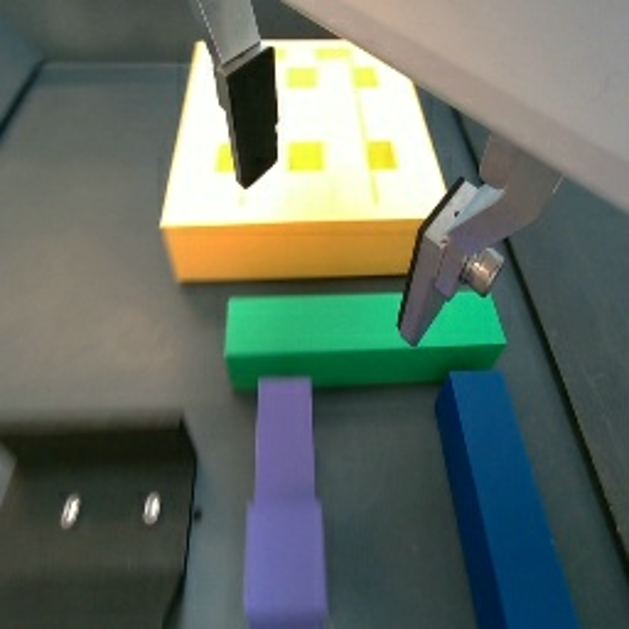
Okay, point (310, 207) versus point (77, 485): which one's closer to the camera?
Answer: Point (77, 485)
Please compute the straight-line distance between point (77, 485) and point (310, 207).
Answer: ~22 cm
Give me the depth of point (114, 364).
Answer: ~29 cm
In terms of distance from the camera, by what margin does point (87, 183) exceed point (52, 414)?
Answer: ~12 cm
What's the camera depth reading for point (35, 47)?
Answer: ~49 cm
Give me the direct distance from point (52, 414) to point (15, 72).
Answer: ~37 cm
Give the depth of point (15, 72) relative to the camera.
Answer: ~46 cm
